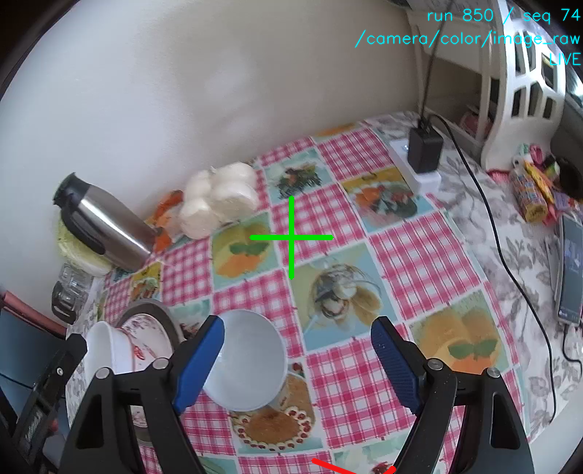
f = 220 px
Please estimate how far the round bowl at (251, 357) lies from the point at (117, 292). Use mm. 431
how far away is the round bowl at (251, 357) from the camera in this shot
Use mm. 242
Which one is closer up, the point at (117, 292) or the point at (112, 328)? point at (112, 328)
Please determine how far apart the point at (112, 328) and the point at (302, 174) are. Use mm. 399
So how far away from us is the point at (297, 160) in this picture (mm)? 426
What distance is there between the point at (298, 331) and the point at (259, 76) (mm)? 483
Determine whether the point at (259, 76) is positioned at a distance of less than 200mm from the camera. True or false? false
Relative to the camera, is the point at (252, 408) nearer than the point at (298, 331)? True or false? true
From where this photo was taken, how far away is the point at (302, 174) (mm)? 401
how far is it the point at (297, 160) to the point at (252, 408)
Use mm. 428
